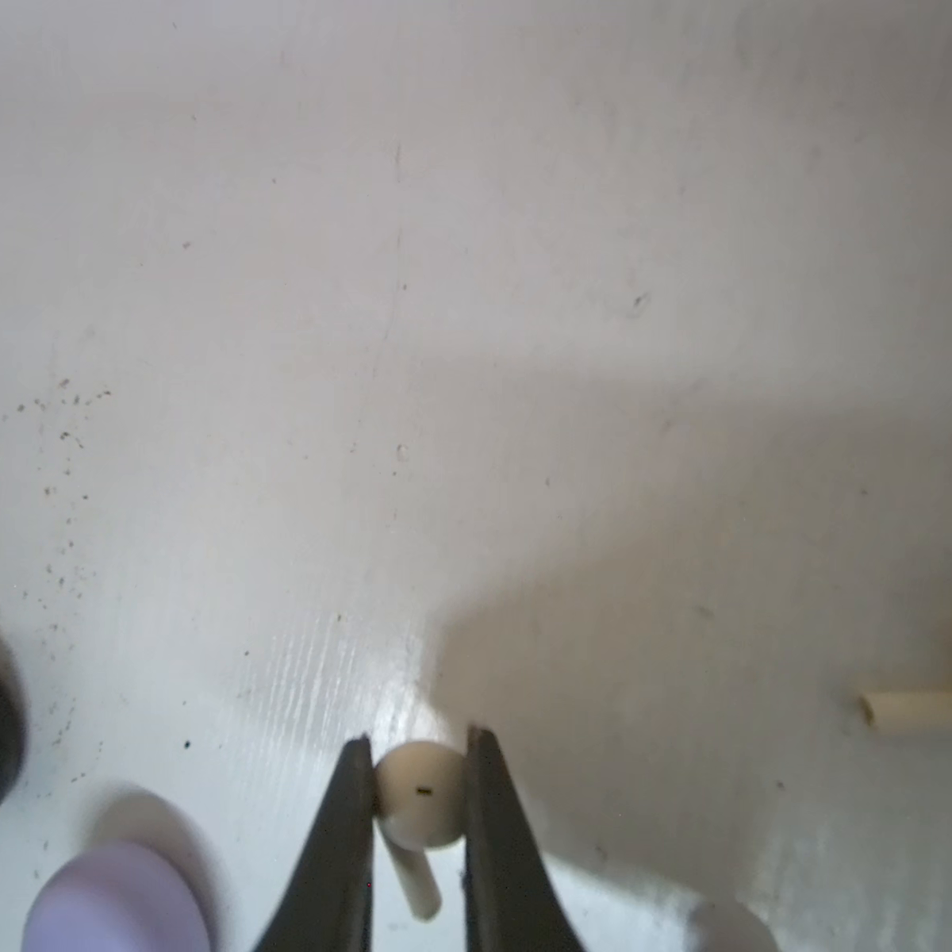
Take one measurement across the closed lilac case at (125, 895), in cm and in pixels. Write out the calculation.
Physical span: about 3.6 cm
Endpoints: (37, 895), (196, 895)
Span in the image = 196 - 37 = 159 px
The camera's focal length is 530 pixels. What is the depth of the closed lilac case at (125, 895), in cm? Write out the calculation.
Distance from the camera = focal length * physical span / span in the image = 530 * 3.6 / 159 = 12.0 cm
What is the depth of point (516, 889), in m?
0.063
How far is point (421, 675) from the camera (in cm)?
11.2
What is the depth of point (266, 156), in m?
0.124
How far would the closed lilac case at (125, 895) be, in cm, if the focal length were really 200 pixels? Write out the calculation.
Distance from the camera = focal length * physical span / span in the image = 200 * 3.6 / 159 = 4.5 cm
